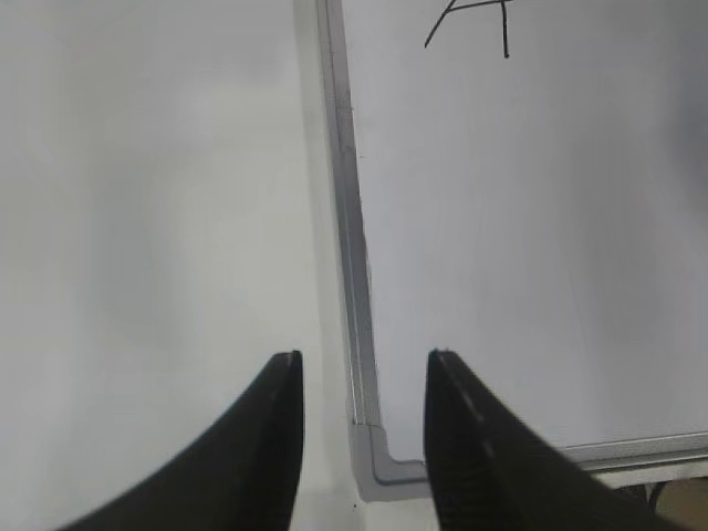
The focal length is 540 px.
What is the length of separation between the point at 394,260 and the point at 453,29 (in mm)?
192

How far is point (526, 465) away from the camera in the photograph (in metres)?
0.076

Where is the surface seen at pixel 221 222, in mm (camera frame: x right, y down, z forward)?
(-99, -18, 409)

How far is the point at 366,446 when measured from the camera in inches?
15.14

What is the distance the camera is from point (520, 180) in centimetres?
42.2

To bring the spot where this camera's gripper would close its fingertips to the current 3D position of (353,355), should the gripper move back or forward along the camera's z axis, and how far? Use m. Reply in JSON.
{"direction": "forward", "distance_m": 0.275}

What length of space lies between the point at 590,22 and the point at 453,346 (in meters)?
0.283

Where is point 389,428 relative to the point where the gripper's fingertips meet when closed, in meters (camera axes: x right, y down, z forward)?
(0.023, 0.094, 0.270)

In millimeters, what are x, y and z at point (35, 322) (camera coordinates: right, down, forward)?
(-227, 53, 391)

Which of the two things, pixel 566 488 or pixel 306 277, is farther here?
pixel 306 277

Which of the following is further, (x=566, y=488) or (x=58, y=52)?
(x=58, y=52)

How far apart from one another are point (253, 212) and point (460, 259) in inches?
6.31

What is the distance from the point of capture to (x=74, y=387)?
1.269 feet

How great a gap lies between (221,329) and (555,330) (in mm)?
247

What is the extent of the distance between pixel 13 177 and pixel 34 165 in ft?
0.056

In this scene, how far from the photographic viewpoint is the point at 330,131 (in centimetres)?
41.9

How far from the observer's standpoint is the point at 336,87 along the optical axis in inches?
16.65

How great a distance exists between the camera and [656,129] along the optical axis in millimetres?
434

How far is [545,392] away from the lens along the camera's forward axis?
40.0 centimetres

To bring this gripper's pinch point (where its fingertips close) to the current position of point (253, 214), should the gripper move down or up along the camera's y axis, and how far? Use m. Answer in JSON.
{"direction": "up", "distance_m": 0.061}

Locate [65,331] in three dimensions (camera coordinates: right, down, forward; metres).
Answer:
(-0.206, 0.060, 0.392)

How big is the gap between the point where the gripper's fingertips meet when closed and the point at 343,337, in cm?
28.2

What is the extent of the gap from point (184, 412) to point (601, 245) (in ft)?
1.092

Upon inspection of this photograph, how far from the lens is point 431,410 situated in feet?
0.353

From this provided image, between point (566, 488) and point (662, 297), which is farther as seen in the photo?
point (662, 297)
